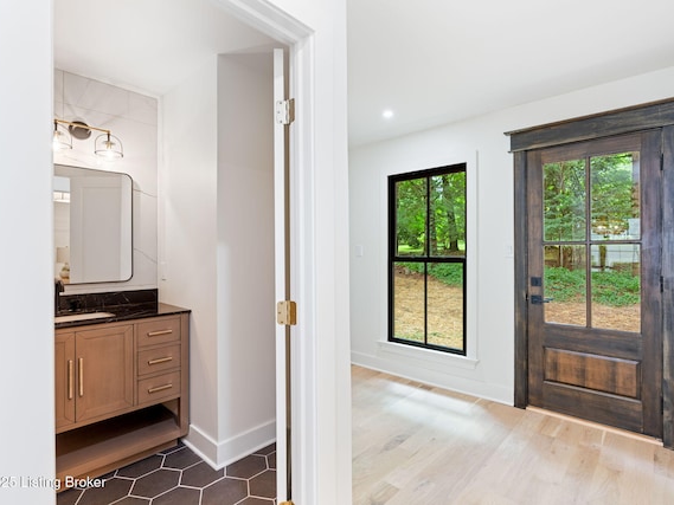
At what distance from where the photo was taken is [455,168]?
337 centimetres

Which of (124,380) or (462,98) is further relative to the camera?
(462,98)

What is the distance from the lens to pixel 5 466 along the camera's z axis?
679 mm

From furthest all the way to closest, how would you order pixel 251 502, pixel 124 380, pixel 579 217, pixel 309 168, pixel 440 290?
pixel 440 290 > pixel 579 217 > pixel 124 380 > pixel 251 502 > pixel 309 168

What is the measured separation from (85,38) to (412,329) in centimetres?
341

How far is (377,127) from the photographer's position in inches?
136

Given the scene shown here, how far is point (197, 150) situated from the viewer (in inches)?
94.0

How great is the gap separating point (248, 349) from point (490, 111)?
274 cm

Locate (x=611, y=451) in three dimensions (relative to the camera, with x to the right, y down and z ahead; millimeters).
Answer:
(1754, 1269, 2230)

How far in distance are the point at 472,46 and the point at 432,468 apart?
98.6 inches

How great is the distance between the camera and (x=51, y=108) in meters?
0.74

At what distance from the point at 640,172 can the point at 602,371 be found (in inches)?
56.4

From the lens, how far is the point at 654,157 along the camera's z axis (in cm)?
234

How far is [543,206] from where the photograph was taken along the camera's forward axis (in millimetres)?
2792

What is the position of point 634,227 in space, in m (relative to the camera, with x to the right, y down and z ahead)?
(2.07, -0.17, 2.42)

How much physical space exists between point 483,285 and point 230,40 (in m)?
2.64

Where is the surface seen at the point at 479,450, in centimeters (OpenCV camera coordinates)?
(92, 128, 230)

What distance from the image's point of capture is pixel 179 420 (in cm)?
241

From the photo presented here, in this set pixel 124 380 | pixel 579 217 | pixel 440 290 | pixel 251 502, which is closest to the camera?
pixel 251 502

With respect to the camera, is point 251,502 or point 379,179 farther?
point 379,179

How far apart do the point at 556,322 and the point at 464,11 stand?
2.26 m

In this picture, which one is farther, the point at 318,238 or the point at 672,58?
the point at 672,58

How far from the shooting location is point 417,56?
86.5 inches
